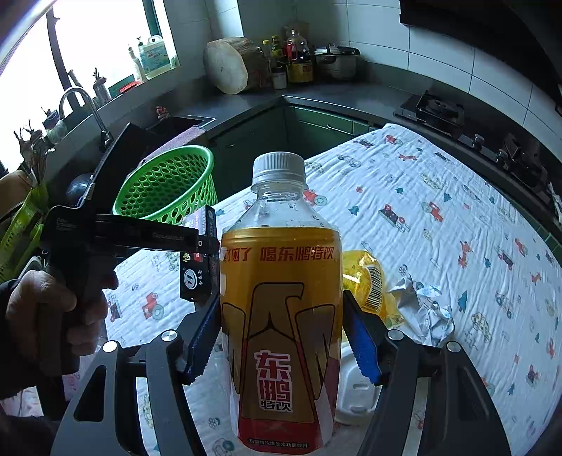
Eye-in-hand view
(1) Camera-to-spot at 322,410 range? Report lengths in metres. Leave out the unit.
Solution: 0.075
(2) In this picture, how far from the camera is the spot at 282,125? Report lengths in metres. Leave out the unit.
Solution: 0.843
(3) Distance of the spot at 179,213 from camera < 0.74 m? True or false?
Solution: true
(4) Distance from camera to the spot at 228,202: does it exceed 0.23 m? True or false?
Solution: true
